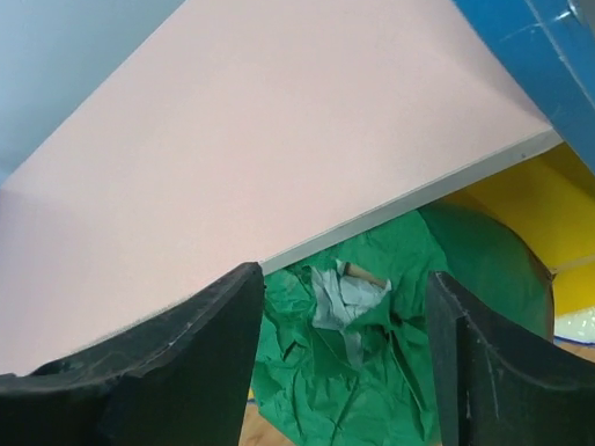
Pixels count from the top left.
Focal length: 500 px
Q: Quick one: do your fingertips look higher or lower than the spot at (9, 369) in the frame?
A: Higher
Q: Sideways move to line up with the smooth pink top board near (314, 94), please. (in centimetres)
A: Left by 1.4 centimetres
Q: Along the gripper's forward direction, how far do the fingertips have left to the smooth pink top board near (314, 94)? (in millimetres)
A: ~91 millimetres
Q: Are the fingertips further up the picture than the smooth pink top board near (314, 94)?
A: No
